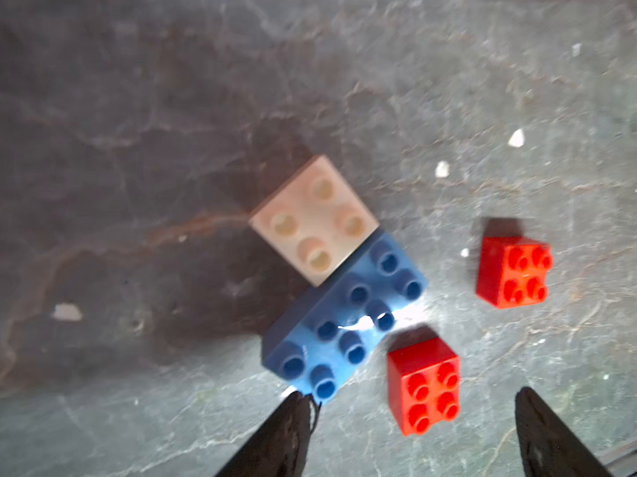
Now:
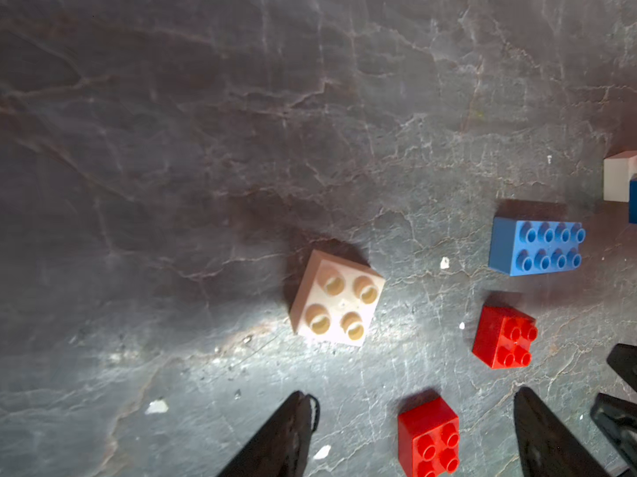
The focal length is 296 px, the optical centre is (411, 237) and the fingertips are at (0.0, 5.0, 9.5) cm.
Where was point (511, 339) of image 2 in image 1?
[519, 271]
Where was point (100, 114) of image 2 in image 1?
out of view
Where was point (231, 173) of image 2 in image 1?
[141, 0]
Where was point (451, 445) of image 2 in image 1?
[449, 387]
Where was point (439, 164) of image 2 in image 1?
[432, 33]
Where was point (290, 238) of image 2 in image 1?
[232, 107]
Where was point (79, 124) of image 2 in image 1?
out of view
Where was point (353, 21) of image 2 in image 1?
out of view
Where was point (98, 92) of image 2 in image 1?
out of view
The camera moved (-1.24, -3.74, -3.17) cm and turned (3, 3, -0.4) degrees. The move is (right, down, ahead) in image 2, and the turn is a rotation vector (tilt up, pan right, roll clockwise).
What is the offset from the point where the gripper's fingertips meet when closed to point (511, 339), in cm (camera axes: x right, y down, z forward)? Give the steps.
Same point in image 1: (519, 271)
Lens distortion: small, but non-square pixels can throw off triangulation
Depth by eye ~ 18.3 cm
Right of the camera ~ 6.2 cm
Down from the camera ~ 5.9 cm
From the fingertips = (right, down, depth) - fingertips = (6.2, 5.9, 18.3) - (0.0, 5.0, 9.5) = (6.2, 0.9, 8.8) cm
Between the fingers? no
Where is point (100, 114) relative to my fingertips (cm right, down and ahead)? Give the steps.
Same point in image 1: out of view, so can't triangulate
Depth by eye ~ 9.7 cm
Right of the camera ~ -10.2 cm
Down from the camera ~ -3.8 cm
From the fingertips = (right, down, depth) - fingertips = (-10.2, -3.8, 9.7) - (0.0, 5.0, 9.5) = (-10.2, -8.8, 0.2) cm
Between the fingers? no
